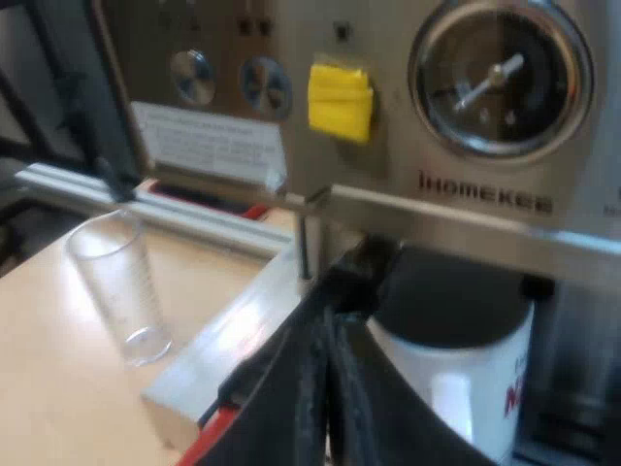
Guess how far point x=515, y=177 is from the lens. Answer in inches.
Roughly 6.4 in.
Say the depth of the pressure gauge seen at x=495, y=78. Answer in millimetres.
150 mm, roughly.
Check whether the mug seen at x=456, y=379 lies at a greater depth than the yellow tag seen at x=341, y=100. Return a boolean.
True
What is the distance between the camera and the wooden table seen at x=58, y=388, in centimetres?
Somewhere near 47.3 cm.
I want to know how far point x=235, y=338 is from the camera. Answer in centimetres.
The camera is 42.5 cm from point x=235, y=338.
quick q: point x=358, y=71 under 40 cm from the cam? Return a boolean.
True
